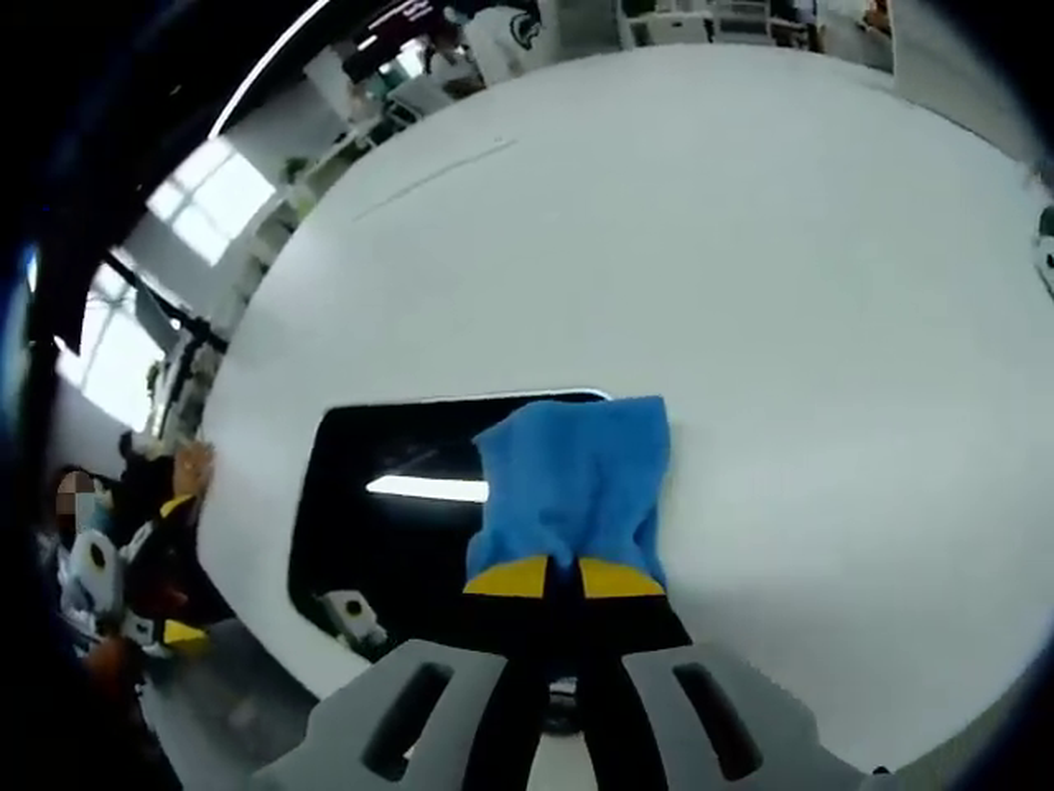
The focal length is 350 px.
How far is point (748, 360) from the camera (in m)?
0.141
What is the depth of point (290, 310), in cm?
40.0
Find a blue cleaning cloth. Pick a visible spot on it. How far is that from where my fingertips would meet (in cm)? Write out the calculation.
Where the fingertips would meet: at (572, 543), depth ≈ 12.8 cm
Blue cleaning cloth: at (572, 470), depth ≈ 11.5 cm
Ahead = object depth - fingertip depth = 11.5 - 12.8 = -1.3 cm
Right of the fingertips ≈ -0.2 cm
Down from the fingertips ≈ -3.2 cm
Straight-line distance = √(ahead² + right² + down²) = √((-1.3)² + (-0.2)² + (-3.2)²) = 3.5 cm
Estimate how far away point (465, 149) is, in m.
0.406
